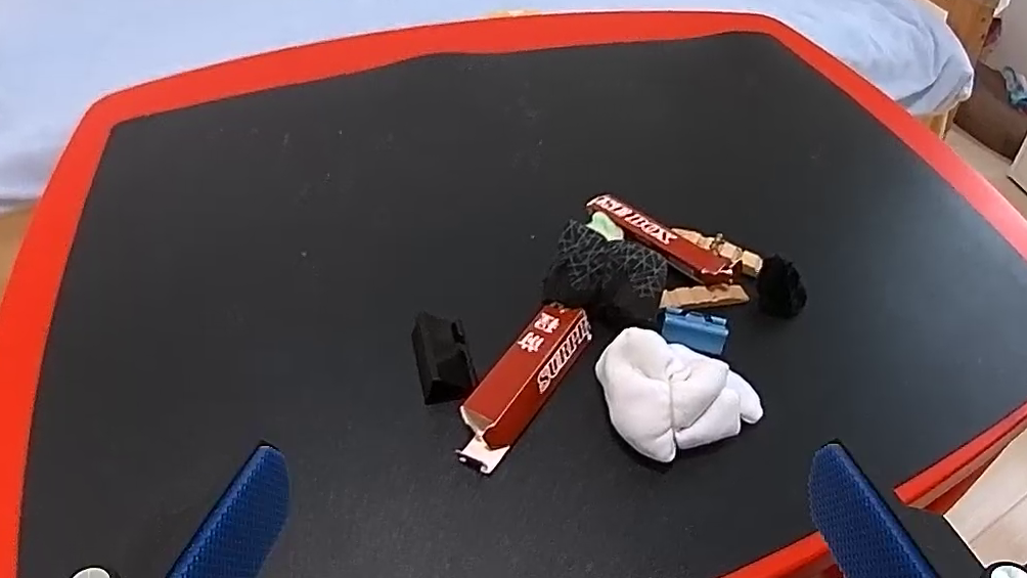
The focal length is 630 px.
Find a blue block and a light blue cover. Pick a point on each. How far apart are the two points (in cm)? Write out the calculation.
Blue block: at (709, 337), depth ≈ 29.9 cm
Light blue cover: at (79, 17), depth ≈ 72.5 cm
Offset across the image ≈ 92.4 cm
Depth offset = 72.5 - 29.9 = 42.6 cm
Straight-line distance = √(offset across the image² + depth offset²) = √(92.4² + 42.6²) = 101.7 cm
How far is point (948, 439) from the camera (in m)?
0.269
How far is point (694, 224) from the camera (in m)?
0.374
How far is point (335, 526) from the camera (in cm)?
22.8
